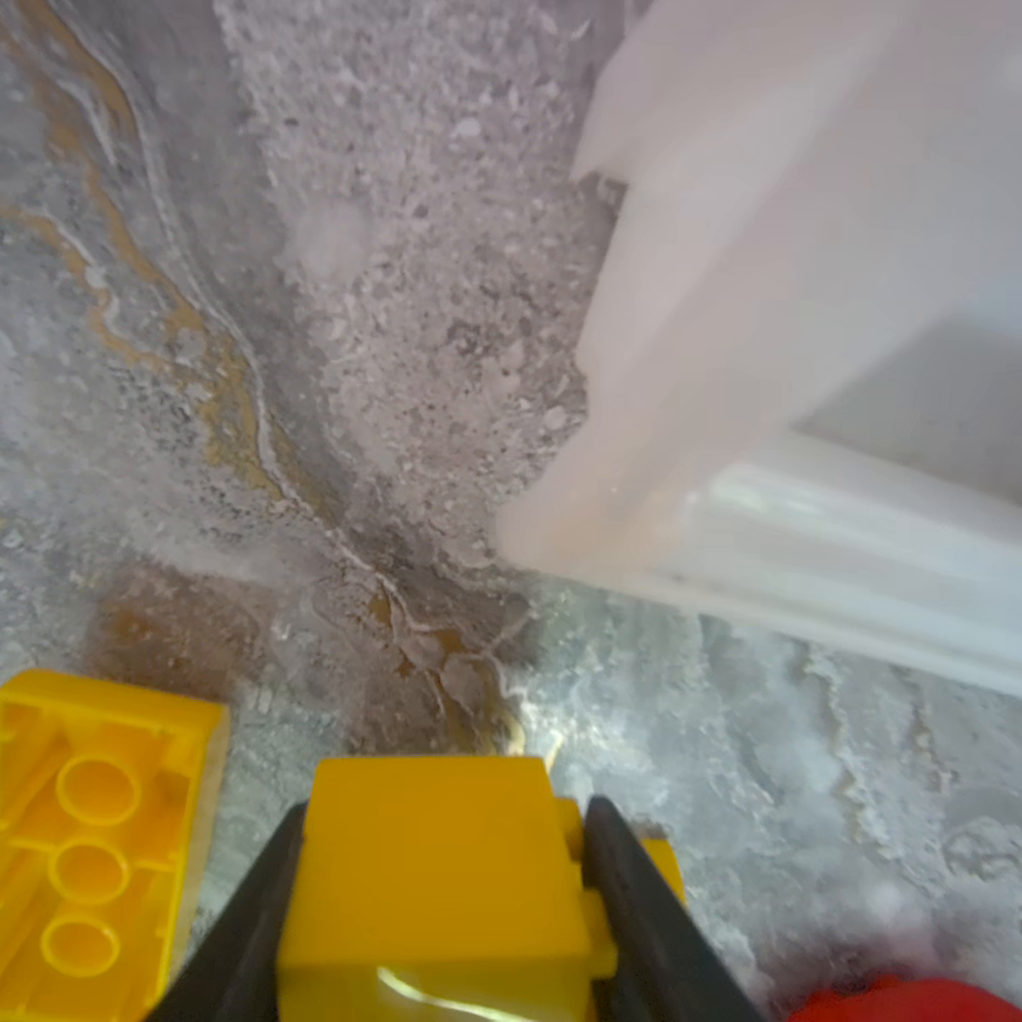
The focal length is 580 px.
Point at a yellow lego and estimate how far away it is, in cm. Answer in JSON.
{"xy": [446, 917], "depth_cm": 7.2}
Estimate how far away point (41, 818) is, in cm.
9.5
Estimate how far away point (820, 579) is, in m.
0.07
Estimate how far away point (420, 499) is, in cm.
10.5
